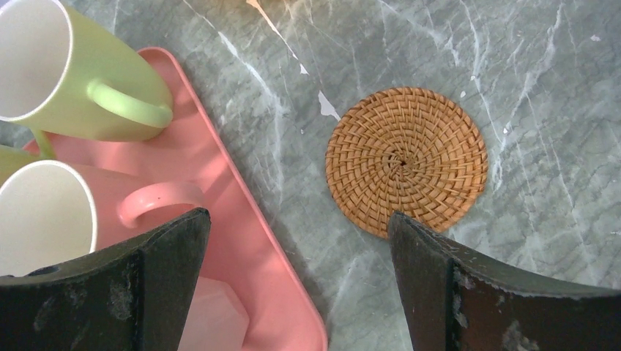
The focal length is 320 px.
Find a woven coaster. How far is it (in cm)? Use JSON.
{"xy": [406, 153], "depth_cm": 21.8}
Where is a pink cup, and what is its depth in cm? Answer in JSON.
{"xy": [76, 208], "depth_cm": 19.9}
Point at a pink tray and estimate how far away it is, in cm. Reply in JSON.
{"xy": [184, 155], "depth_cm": 26.9}
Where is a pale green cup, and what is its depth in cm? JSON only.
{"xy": [83, 91], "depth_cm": 18.6}
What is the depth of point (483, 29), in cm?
21.9
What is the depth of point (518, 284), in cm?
6.5
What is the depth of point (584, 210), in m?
0.19
